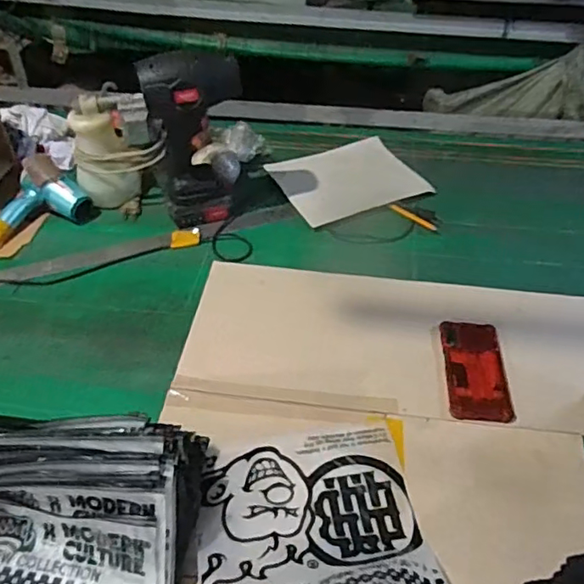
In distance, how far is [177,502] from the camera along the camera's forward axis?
1.949ft

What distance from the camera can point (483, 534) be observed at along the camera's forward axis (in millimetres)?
643

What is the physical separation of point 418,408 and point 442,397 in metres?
0.04

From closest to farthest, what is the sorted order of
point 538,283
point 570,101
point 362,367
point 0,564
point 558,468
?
point 0,564, point 558,468, point 362,367, point 538,283, point 570,101

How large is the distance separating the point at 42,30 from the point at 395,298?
1.72 metres

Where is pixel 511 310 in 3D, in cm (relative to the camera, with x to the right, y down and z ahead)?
(33.0, 2.7, 86.4)

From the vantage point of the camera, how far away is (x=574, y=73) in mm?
1616

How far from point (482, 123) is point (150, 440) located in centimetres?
104.5

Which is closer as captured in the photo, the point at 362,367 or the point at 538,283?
the point at 362,367

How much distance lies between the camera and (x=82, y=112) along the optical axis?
978 millimetres

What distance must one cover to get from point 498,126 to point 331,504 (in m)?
0.97

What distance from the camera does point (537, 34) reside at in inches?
63.68

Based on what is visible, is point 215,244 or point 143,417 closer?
point 143,417

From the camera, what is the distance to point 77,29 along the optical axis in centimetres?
195.0

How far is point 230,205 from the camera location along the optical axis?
1.04 meters

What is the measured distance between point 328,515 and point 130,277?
1.677ft

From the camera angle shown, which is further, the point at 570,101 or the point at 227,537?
the point at 570,101

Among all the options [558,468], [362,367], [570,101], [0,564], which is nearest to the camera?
[0,564]

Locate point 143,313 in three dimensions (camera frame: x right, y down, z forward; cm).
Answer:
(-22.8, 3.3, 87.9)

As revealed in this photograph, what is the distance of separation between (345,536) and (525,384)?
32.6 cm

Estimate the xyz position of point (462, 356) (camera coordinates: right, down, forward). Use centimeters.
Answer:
(23.7, 9.1, 80.1)

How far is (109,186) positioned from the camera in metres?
1.05

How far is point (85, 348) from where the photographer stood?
2.708 ft
